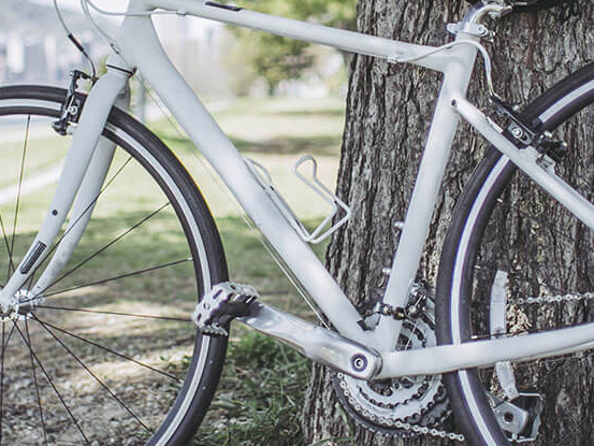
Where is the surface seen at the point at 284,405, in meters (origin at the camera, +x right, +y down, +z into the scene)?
(-0.03, 0.43, 2.15)

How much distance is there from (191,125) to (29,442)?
3.30ft

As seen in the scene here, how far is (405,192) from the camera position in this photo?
187 centimetres

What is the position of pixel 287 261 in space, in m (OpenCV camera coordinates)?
(-0.02, 0.07, 1.71)

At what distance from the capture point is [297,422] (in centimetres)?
210

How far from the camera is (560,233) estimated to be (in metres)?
1.77

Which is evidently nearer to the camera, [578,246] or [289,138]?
[578,246]

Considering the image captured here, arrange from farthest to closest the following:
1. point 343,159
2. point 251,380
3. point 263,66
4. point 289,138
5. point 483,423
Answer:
point 263,66 → point 289,138 → point 251,380 → point 343,159 → point 483,423

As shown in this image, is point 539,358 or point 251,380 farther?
point 251,380

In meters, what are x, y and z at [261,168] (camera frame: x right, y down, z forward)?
(-0.07, -0.12, 1.80)

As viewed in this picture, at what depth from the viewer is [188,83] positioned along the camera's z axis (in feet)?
5.79

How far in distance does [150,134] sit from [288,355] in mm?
997

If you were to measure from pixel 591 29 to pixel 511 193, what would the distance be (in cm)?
37

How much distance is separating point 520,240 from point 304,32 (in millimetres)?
620

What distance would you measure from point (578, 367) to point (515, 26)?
71 cm

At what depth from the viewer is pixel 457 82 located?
1.59 metres

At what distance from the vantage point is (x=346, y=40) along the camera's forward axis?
158cm

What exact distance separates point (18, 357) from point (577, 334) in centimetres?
207

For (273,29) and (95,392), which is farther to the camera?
(95,392)

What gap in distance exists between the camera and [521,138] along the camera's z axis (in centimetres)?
154

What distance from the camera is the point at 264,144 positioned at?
56.6 ft

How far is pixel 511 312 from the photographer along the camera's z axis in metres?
1.80

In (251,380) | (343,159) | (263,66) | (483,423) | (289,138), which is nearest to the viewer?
(483,423)
